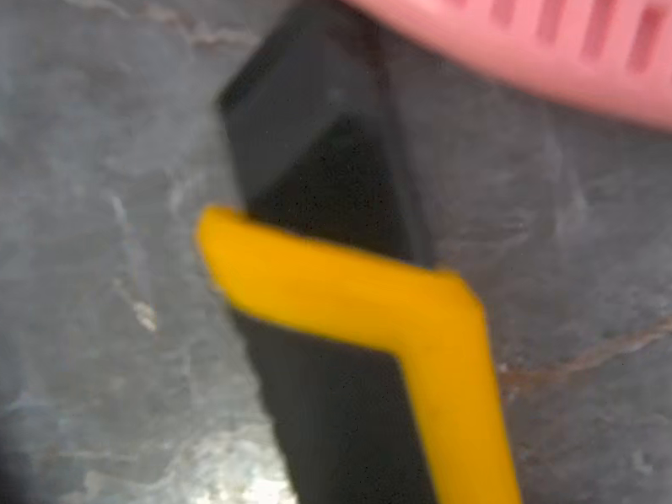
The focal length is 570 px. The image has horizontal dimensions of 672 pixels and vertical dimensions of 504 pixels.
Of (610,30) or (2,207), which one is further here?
(2,207)

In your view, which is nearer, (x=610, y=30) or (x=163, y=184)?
(x=610, y=30)

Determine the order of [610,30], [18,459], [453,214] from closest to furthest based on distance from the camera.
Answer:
[610,30]
[453,214]
[18,459]

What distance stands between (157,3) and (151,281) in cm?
3.3

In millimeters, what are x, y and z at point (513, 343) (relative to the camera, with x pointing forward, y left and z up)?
(76, -25, -12)

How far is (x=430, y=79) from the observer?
0.231 feet

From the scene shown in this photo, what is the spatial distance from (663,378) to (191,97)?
2.85 inches

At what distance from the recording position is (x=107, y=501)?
0.321 ft

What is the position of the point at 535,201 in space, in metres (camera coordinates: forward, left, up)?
(0.071, -0.026, 0.006)

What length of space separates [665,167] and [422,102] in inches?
1.26

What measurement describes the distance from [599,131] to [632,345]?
1.11 inches

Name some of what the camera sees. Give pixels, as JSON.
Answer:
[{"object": "art knife", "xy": [352, 361]}]

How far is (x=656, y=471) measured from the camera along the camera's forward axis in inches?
2.97

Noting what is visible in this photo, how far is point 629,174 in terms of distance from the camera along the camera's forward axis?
0.07 metres

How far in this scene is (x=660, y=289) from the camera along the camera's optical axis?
0.228ft

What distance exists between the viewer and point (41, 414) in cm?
9.6

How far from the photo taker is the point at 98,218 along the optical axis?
8.6cm

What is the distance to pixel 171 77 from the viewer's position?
0.08m
